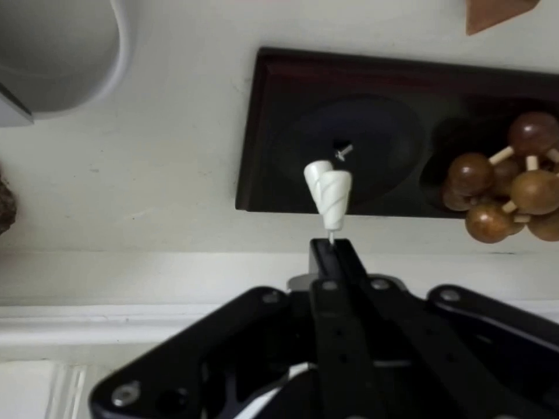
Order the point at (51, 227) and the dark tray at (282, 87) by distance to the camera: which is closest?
the dark tray at (282, 87)
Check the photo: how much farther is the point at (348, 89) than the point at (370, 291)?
approximately 85 millimeters
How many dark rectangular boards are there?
There is one dark rectangular board.
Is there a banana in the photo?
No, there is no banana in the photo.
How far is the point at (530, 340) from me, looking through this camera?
approximately 105 millimeters
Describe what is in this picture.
A black robotic gripper with white tips is held over a white surface that has a dark rectangular wooden board, a cluster of brown wooden balls joined by pegs, and part of a white round container on it.
